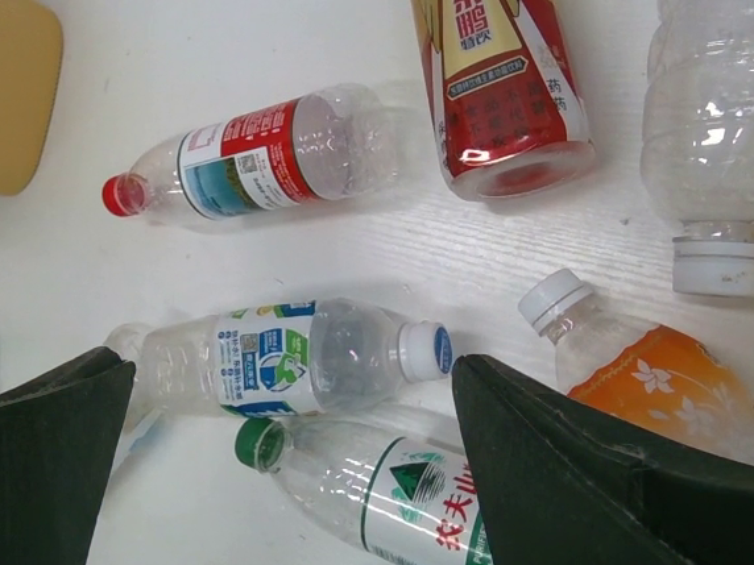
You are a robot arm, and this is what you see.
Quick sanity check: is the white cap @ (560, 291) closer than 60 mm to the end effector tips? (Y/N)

N

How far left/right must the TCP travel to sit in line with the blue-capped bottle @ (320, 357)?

1.4 cm right

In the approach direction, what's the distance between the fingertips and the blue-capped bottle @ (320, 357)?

8.3 cm

